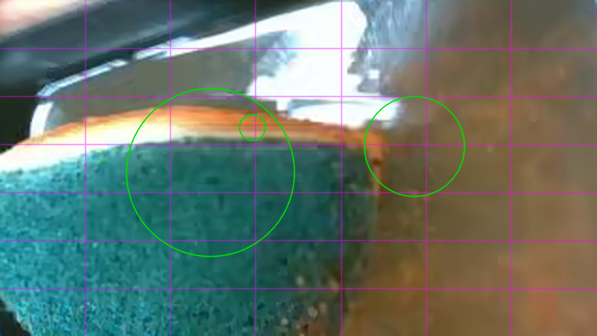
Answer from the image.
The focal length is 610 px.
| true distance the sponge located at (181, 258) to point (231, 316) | 1.0 centimetres |
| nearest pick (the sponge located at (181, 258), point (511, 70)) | The sponge located at (181, 258) |
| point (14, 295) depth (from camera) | 7.4 centimetres |
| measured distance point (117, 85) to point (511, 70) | 10.9 centimetres |
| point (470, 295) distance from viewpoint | 18.2 centimetres |
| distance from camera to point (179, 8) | 16.4 centimetres |
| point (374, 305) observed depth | 18.3 centimetres |
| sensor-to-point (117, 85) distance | 17.8 centimetres |
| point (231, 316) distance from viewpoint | 7.4 centimetres |
